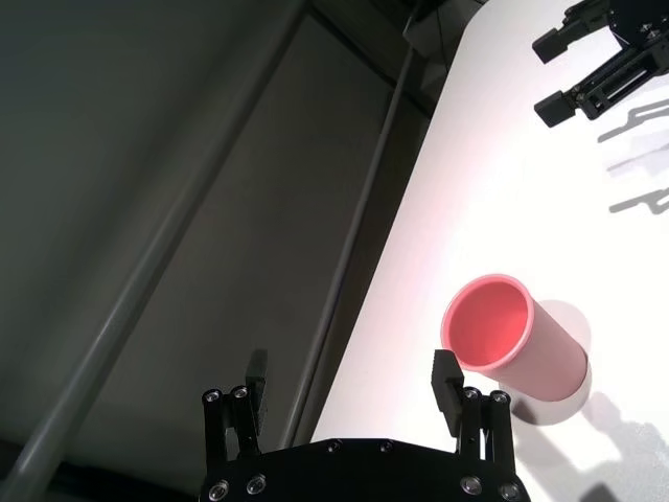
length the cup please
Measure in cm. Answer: 9.6
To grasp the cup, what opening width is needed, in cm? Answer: 5.5
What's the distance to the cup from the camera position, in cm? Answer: 29.3
